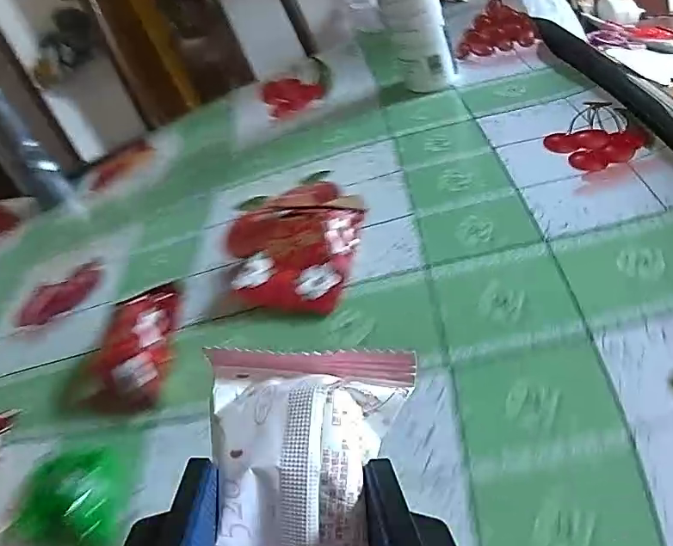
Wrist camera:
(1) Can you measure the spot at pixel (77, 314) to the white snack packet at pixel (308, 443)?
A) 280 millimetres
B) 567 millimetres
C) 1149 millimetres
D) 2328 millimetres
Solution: A
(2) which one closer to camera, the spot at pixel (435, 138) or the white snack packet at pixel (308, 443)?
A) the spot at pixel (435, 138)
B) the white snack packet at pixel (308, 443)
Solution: B
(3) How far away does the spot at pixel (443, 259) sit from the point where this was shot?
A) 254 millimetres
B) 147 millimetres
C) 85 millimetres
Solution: A
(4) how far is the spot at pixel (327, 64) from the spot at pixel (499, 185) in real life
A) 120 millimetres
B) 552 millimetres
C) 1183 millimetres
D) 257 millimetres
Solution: D
